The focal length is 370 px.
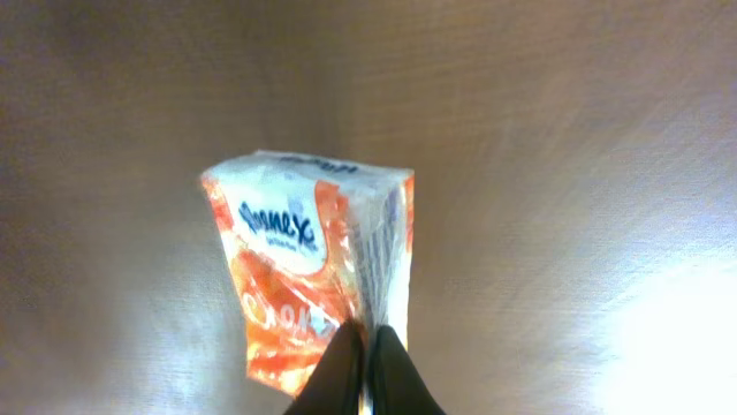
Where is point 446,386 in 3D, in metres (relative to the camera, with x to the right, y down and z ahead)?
(0.034, 0.076, 0.156)

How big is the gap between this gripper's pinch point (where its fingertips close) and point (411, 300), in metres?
0.06

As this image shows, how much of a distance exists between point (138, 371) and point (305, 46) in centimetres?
19.7

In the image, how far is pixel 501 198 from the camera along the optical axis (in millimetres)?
128

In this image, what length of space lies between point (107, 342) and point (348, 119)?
0.19m

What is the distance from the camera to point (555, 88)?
0.372 feet

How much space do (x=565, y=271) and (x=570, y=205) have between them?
0.02 m

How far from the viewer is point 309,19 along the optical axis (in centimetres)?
12.6

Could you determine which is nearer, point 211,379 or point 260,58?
point 260,58

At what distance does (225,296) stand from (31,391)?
0.603ft

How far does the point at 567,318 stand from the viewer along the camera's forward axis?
13.4 centimetres

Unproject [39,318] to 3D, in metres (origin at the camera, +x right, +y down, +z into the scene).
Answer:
(-0.190, 0.065, 0.216)

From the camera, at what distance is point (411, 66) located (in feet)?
0.40

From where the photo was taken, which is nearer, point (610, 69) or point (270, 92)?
point (610, 69)

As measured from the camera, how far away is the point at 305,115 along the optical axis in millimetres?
137

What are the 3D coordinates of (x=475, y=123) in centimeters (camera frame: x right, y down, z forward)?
(3.6, -2.7, 12.3)

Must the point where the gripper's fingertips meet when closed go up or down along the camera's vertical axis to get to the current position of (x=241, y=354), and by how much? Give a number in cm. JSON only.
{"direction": "down", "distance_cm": 3.7}

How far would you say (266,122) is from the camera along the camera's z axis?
142 mm

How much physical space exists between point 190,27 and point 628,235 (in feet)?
0.56

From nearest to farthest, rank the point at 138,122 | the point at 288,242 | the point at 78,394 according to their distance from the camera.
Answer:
1. the point at 288,242
2. the point at 138,122
3. the point at 78,394

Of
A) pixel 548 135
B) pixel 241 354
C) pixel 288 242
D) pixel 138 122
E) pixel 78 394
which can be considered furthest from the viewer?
pixel 78 394

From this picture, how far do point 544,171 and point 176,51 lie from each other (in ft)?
0.46

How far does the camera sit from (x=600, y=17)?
0.10 meters

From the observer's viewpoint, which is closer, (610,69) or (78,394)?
(610,69)

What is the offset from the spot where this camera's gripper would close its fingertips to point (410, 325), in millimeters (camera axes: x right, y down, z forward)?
(19, 14, 57)

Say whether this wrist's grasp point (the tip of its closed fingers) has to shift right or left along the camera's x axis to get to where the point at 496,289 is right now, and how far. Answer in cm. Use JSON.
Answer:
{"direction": "right", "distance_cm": 4.9}

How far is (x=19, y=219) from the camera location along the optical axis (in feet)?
0.64
